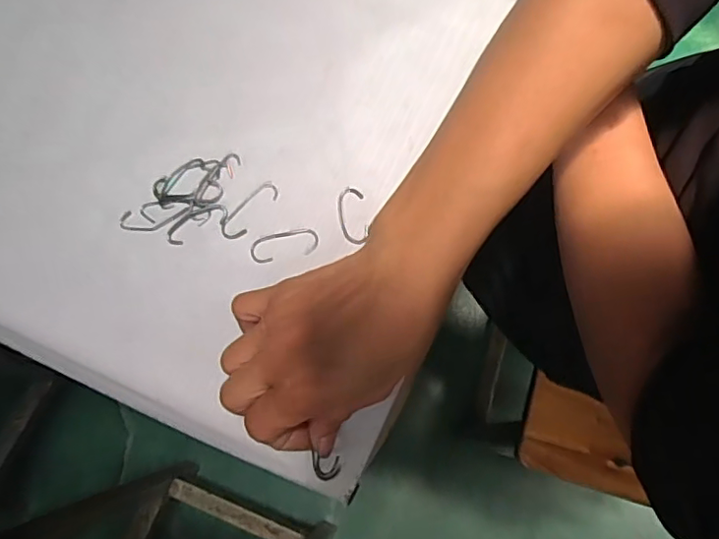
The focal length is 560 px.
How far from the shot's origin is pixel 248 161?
36.1cm

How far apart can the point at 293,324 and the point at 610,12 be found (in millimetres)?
185

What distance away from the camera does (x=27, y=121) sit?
1.253 ft

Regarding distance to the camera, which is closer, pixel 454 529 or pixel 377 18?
pixel 377 18

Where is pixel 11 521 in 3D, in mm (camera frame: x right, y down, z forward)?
(-632, 460, 1070)

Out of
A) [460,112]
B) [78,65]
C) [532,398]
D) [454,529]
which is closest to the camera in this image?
[460,112]

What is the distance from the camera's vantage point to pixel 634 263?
254 millimetres

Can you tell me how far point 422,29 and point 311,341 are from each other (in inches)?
9.24

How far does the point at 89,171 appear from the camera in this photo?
1.210 ft

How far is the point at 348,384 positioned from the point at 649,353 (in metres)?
0.131

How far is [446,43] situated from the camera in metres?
0.371

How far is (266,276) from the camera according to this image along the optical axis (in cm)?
34.1

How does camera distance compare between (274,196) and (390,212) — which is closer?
(390,212)

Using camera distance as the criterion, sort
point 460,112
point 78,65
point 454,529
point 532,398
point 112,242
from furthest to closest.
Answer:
point 454,529
point 532,398
point 78,65
point 112,242
point 460,112

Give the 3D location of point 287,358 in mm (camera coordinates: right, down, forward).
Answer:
(-32, 40, 257)

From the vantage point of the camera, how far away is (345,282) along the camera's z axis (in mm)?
261

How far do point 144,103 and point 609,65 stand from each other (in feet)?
0.945

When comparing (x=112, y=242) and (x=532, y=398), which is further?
(x=532, y=398)

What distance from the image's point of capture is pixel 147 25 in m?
0.383

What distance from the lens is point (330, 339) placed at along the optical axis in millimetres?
253

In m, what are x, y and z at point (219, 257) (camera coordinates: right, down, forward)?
(-0.084, -0.007, 0.346)

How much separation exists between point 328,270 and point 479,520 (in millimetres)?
883

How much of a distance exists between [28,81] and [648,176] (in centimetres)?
38.8
